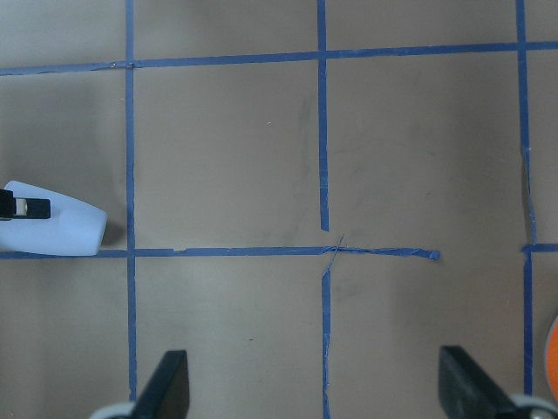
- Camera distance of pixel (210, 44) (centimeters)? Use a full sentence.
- Pixel (210, 44) is at a depth of 50.2 centimetres.
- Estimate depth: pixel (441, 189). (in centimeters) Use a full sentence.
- The estimated depth of pixel (441, 189) from the camera is 48.2 centimetres.
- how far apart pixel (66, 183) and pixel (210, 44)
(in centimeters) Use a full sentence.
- Going straight from pixel (66, 183) to pixel (210, 44) covers 25.3 centimetres.
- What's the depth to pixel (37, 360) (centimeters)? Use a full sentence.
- The depth of pixel (37, 360) is 51.6 centimetres.
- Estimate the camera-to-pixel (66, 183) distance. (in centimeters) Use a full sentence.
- Along the camera's viewing axis, pixel (66, 183) is 51.4 centimetres out.
